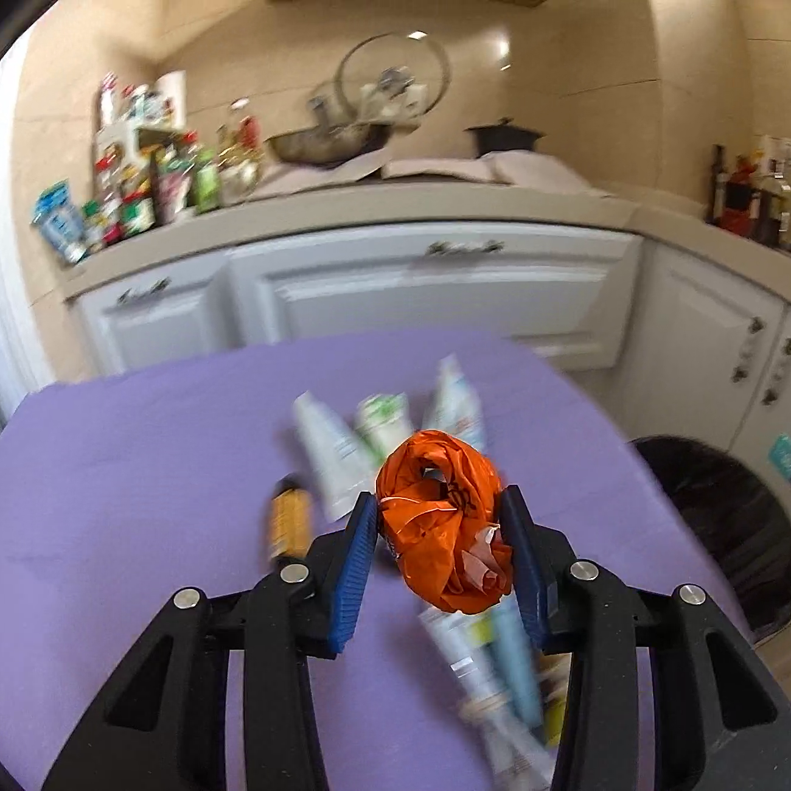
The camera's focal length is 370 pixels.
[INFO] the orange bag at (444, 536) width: 3.2 centimeters
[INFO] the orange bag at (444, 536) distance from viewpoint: 9.6 centimeters
